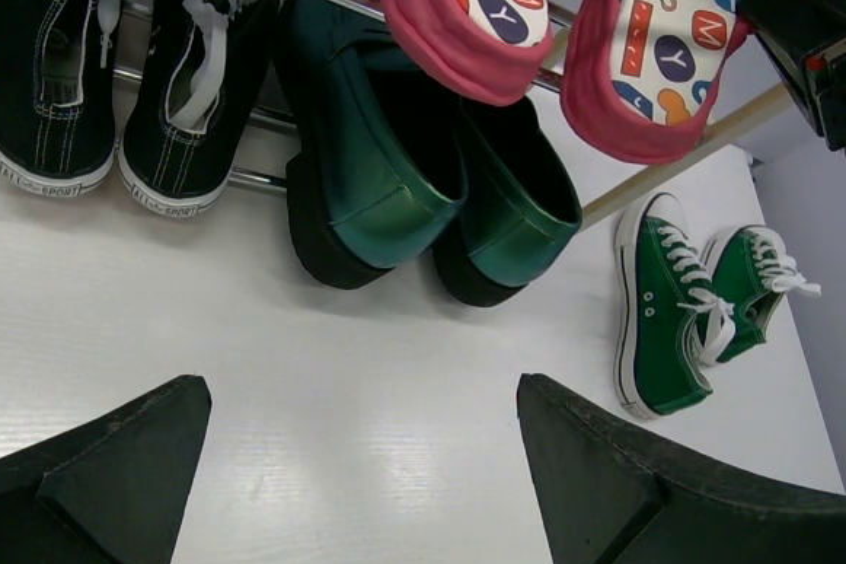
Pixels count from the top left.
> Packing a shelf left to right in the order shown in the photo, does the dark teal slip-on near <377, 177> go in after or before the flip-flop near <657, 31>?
before
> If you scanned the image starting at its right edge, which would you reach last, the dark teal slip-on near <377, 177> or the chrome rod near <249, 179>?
the chrome rod
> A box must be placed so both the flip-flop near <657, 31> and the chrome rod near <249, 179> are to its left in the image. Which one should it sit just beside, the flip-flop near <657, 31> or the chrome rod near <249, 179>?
the flip-flop
